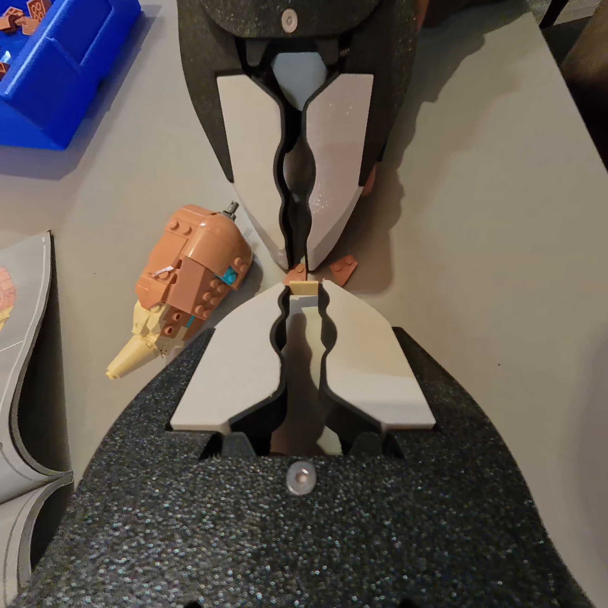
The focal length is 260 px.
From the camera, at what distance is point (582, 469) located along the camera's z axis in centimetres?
11.7

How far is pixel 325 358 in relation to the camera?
8.2 cm

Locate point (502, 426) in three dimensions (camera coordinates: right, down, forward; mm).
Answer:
(98, 60, 126)

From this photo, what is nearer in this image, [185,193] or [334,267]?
[334,267]

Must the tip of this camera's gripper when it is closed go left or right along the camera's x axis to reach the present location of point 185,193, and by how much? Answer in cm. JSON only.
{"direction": "left", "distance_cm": 9.0}

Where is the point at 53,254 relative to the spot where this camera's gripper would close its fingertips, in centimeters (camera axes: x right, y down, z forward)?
(-19.2, -2.9, 5.2)

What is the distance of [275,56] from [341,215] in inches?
2.87

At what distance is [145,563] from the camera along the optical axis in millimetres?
40

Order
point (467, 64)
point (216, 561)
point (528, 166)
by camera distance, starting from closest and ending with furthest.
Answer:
point (216, 561), point (528, 166), point (467, 64)

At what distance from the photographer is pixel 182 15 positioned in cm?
9.8

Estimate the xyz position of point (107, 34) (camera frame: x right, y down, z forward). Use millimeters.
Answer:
(-179, -246, 232)

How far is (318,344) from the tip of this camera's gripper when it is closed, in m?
0.04

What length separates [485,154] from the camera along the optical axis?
0.17 metres

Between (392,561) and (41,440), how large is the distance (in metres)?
0.21

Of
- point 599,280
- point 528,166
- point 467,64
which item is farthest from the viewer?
point 467,64

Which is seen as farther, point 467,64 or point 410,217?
point 467,64

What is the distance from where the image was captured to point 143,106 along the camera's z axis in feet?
0.75

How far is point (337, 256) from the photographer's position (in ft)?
0.54

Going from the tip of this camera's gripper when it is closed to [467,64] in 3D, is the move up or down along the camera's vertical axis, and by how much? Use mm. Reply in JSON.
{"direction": "up", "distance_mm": 169}

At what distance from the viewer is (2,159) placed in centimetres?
23.6

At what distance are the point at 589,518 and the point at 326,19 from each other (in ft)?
0.75

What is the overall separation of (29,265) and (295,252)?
20.3 centimetres

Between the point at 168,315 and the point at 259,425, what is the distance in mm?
88

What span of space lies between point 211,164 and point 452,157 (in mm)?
175

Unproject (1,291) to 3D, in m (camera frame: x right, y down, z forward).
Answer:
(-0.223, -0.009, 0.188)

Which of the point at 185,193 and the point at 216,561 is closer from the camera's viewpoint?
the point at 216,561

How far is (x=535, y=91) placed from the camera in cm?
17.5
